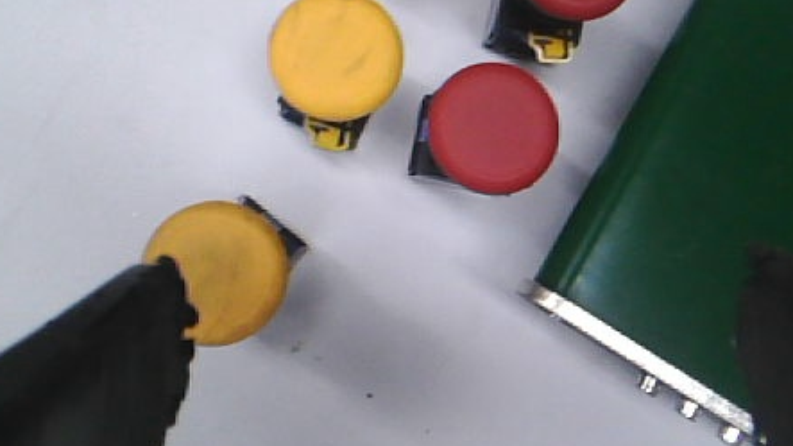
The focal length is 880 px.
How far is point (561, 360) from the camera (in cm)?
31.8
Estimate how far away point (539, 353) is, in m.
0.32
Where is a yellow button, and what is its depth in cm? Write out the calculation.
Position in the image: (219, 269)
Edge pixels: (189, 207), (258, 327)
Size in pixels = √((258 - 189)² + (327 - 207)²) = 138 px
Actual size ≈ 3.7 cm
Depth = focal length × actual size / size in pixels = 880 × 3.7 / 138 = 23.6 cm
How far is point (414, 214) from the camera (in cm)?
31.8
